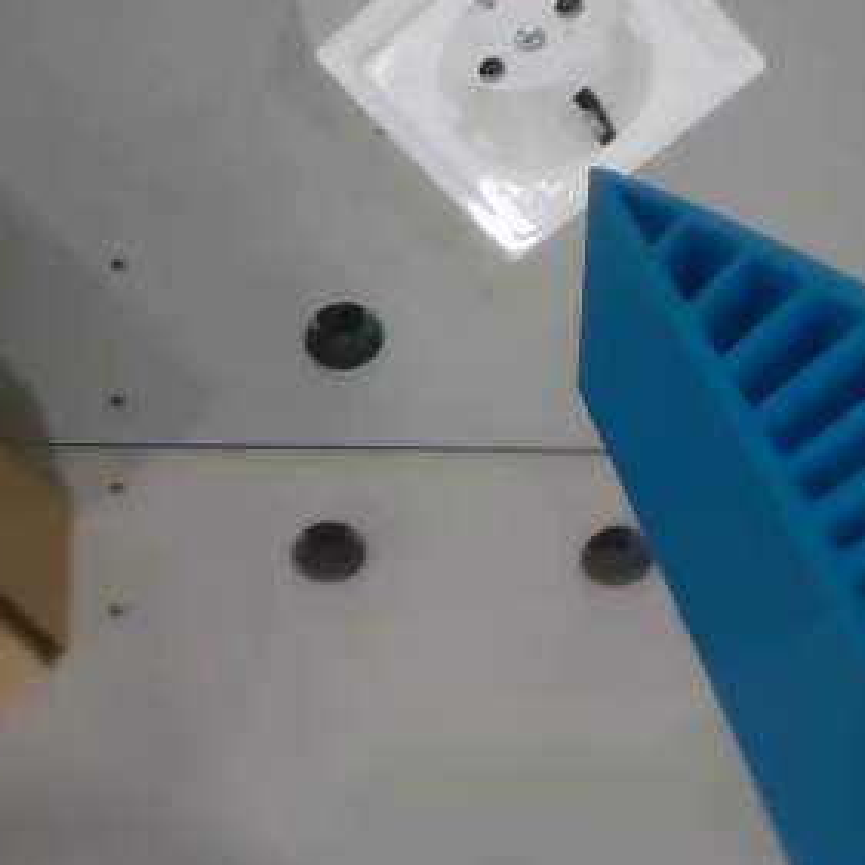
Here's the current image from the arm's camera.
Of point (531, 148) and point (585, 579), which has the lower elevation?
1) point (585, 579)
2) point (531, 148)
1)
